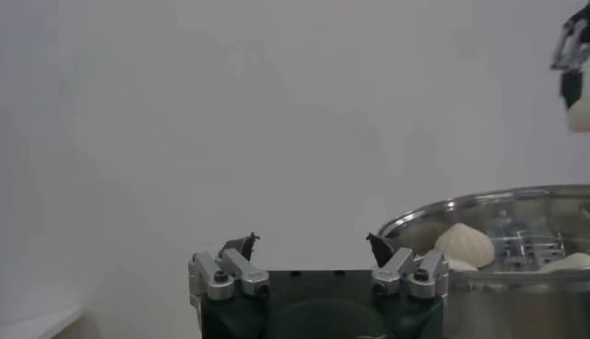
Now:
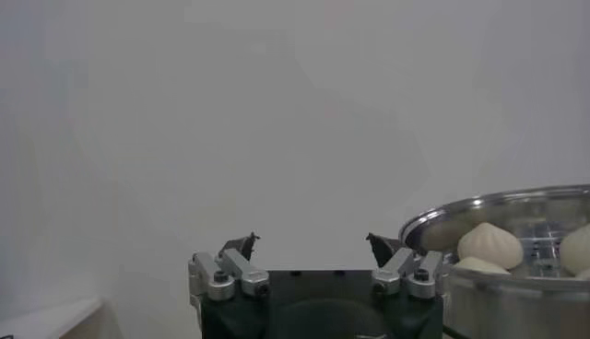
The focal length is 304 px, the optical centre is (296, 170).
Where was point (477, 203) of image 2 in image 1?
[451, 205]
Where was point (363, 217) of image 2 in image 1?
[346, 221]
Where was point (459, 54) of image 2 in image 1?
[435, 63]
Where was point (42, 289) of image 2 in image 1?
[20, 300]
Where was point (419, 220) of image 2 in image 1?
[396, 222]
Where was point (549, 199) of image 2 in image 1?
[516, 200]
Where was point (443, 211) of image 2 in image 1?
[419, 213]
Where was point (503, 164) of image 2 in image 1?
[479, 168]
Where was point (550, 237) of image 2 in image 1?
[518, 236]
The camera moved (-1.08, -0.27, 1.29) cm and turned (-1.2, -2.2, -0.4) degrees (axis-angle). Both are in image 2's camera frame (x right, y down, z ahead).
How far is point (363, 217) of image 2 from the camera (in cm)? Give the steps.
Match in image 1: (346, 221)
Lens distortion: small
Without the rotation = (346, 221) rotated by (1.2, 2.2, 0.4) degrees = (358, 215)
Disparity in x = 358 - 363 = -5 px, too small to triangulate
Estimated depth ≈ 65.1 cm
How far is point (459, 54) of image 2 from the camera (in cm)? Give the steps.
Match in image 1: (435, 63)
Lens distortion: small
Without the rotation = (435, 63) rotated by (1.2, 2.2, 0.4) degrees = (451, 55)
Disparity in x = 451 - 459 = -8 px, too small to triangulate
Estimated depth ≈ 60.6 cm
